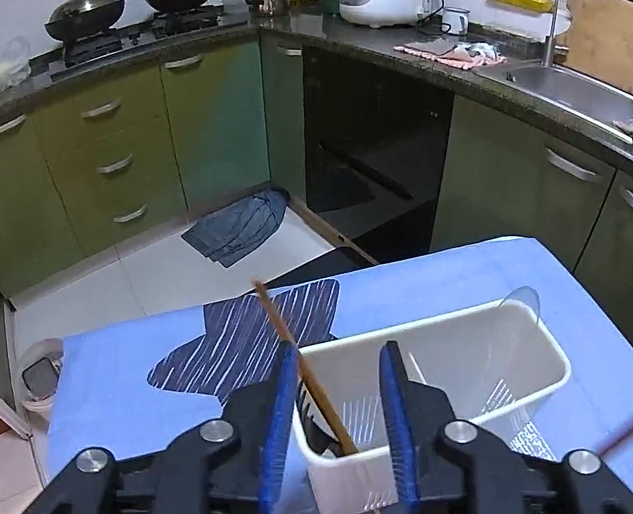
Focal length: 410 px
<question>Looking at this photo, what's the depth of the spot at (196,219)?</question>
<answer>Its depth is about 171 centimetres.</answer>
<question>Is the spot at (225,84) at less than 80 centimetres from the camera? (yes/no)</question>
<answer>No</answer>
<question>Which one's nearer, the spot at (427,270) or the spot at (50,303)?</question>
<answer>The spot at (427,270), it seems.</answer>
